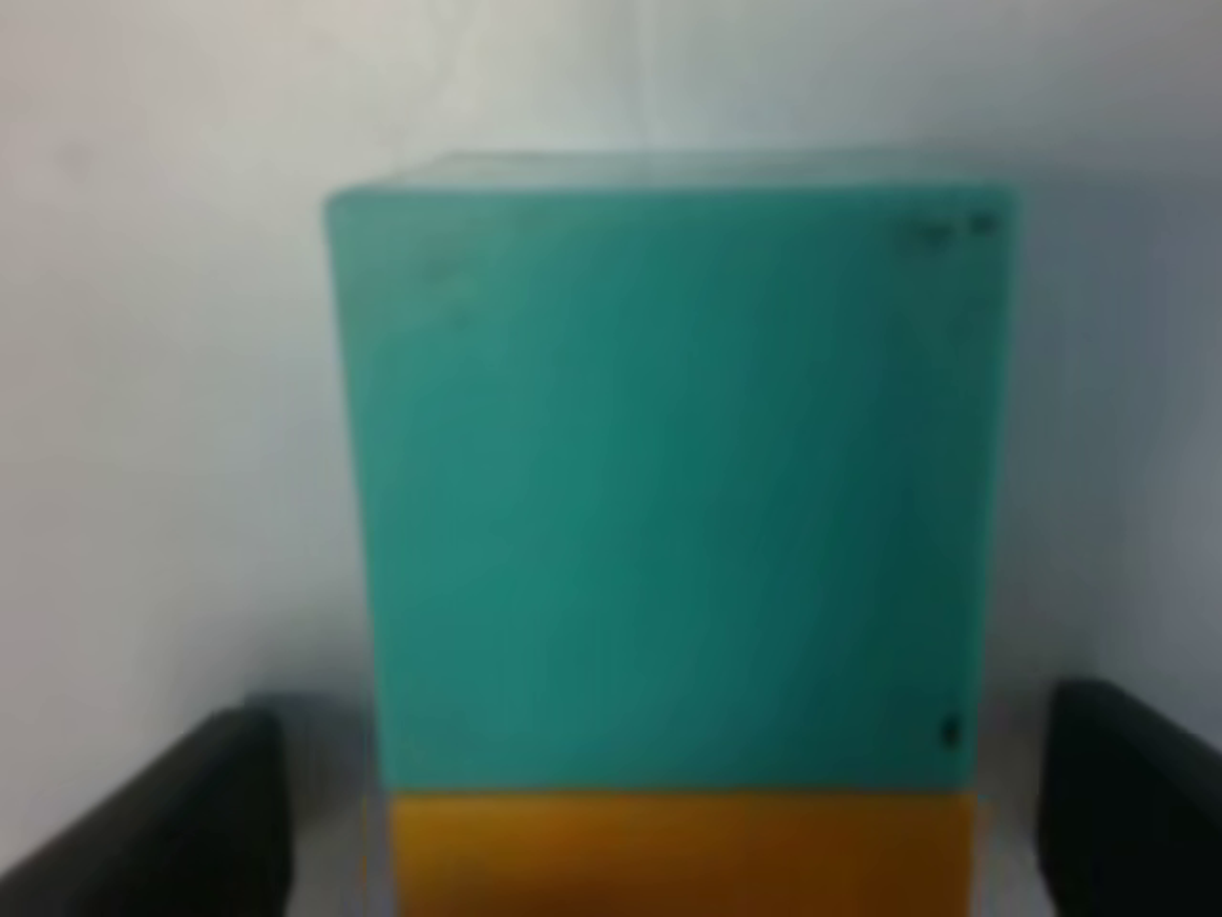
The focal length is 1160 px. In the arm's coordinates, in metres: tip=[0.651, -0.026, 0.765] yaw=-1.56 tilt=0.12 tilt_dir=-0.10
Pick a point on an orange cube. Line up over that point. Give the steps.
Orange cube: pixel (676, 856)
Where the gripper would land: (639, 749)
Error right in the image: about 0.001 m
Error up in the image: about 0.007 m, ignoring height (the point only appears below the landing spot because of the viewpoint)
Image right, in the arm's axes = (cos(yaw), sin(yaw)) = (cos(-1.56), sin(-1.56)) = (0.011, -1.000)
Image up, in the arm's axes = (-sin(yaw), cos(yaw)) = (1.000, 0.011)
Move = error right * image right + error up * image up = 0.001 * (0.011, -1.000) + 0.007 * (1.000, 0.011) = (0.007, -0.001) m
Target = tip + move = (0.651, -0.026) + (0.007, -0.001) = (0.658, -0.027) m
Length of the move = sqrt(0.007^2 + (-0.001)^2) = 0.007 m
Lined up before moving (within 0.02 m)? 0.007 < 0.02, so yes
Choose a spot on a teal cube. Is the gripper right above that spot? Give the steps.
Teal cube: pixel (669, 480)
Where the gripper would land: (639, 749)
Error right in the image: about -0.001 m
Error up in the image: about 0.038 m
Image right, in the arm's axes = (cos(yaw), sin(yaw)) = (cos(-1.56), sin(-1.56)) = (0.011, -1.000)
Image up, in the arm's axes = (-sin(yaw), cos(yaw)) = (1.000, 0.011)
Move = error right * image right + error up * image up = -0.001 * (0.011, -1.000) + 0.038 * (1.000, 0.011) = (0.038, 0.001) m
Target = tip + move = (0.651, -0.026) + (0.038, 0.001) = (0.689, -0.025) m
Length of the move = sqrt(0.038^2 + 0.001^2) = 0.038 m
Lined up (within 0.02 m)? 0.038 >= 0.02, so no
